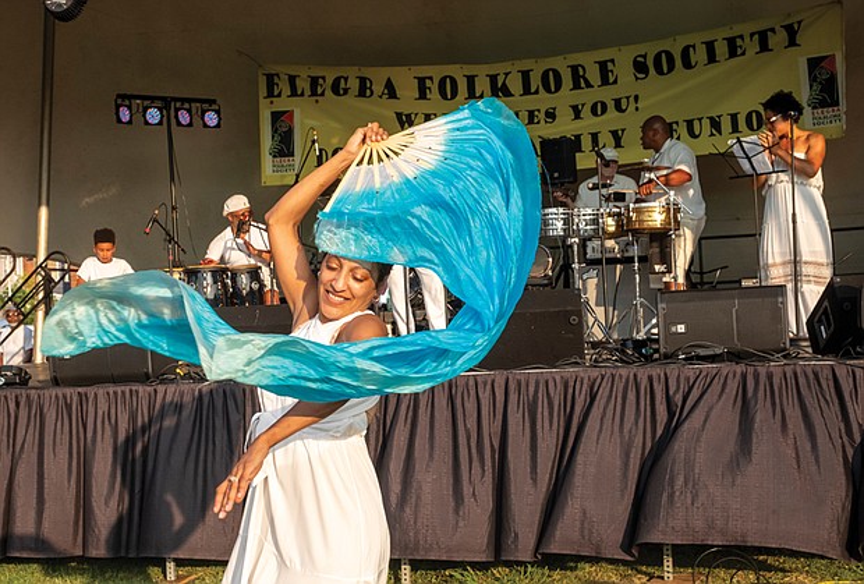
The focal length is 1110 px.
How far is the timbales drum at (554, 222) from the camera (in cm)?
909.4
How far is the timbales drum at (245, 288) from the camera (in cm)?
889.1
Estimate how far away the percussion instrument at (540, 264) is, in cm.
943.0
